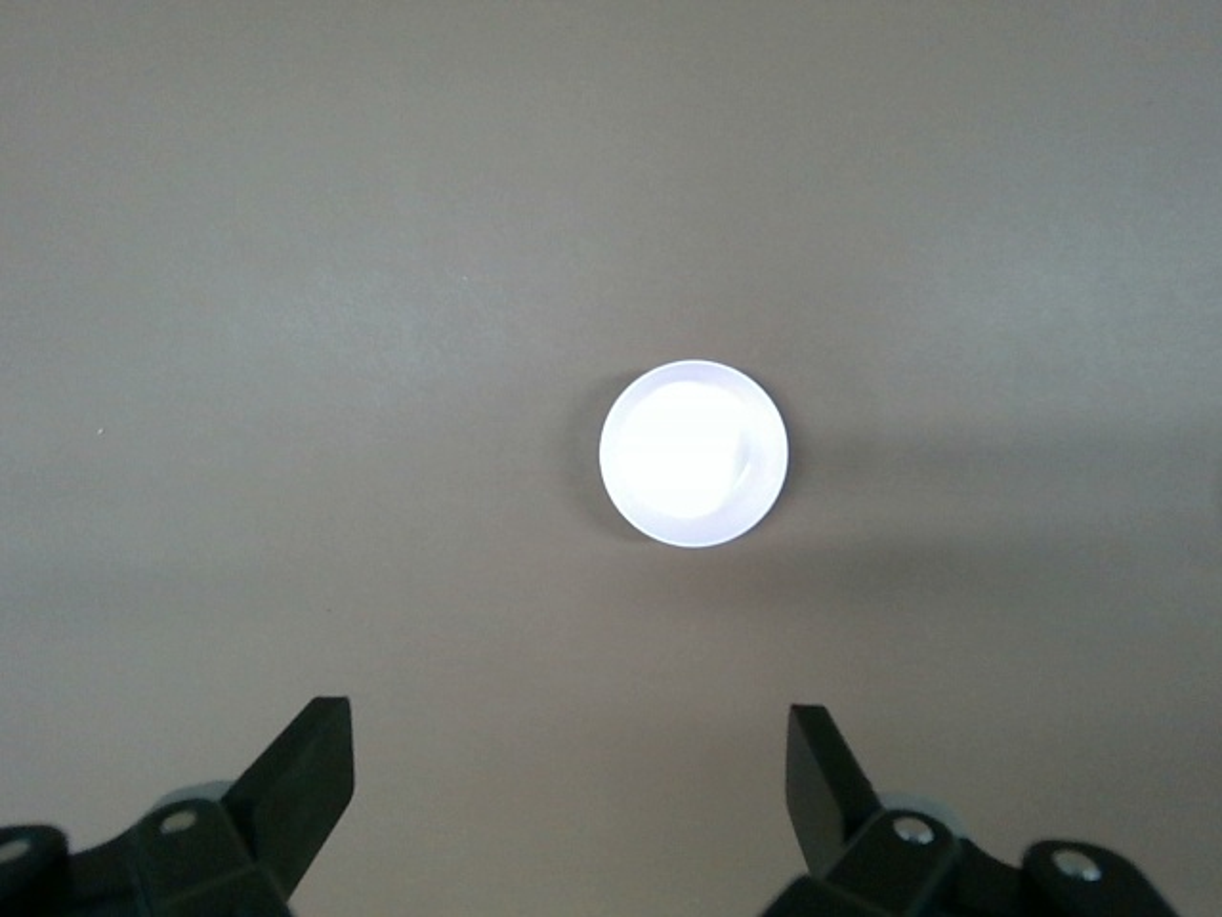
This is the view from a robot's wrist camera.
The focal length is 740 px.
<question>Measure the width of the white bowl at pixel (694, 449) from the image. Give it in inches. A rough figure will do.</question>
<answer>approx. 5 in</answer>
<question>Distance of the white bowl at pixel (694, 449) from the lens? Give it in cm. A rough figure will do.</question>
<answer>approx. 51 cm</answer>
